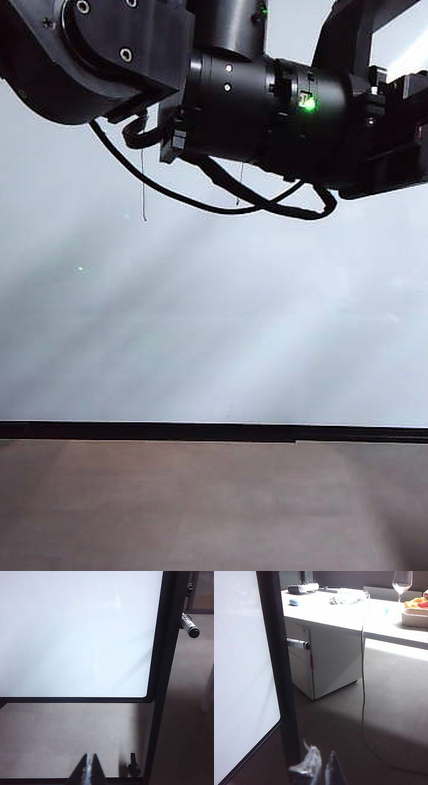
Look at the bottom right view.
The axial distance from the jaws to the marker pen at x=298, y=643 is 317 mm.
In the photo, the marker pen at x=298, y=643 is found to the left of the gripper.
